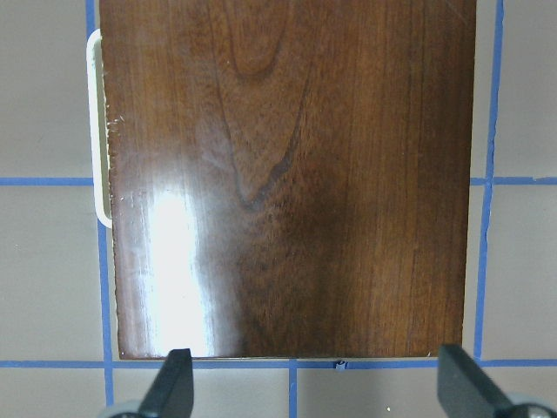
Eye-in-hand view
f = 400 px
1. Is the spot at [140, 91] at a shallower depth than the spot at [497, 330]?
Yes
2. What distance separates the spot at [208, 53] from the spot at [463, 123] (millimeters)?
183
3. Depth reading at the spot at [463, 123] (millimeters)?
281
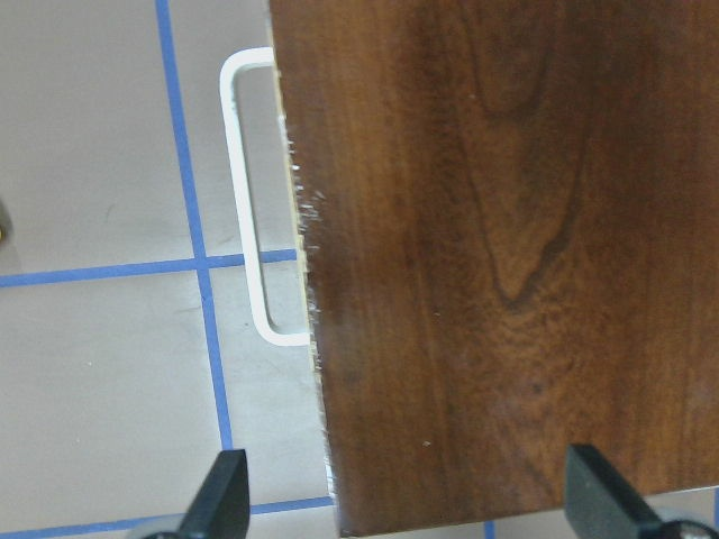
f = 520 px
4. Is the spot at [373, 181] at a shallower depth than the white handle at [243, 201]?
Yes
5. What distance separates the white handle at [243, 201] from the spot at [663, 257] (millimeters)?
318
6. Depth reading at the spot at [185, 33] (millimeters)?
421
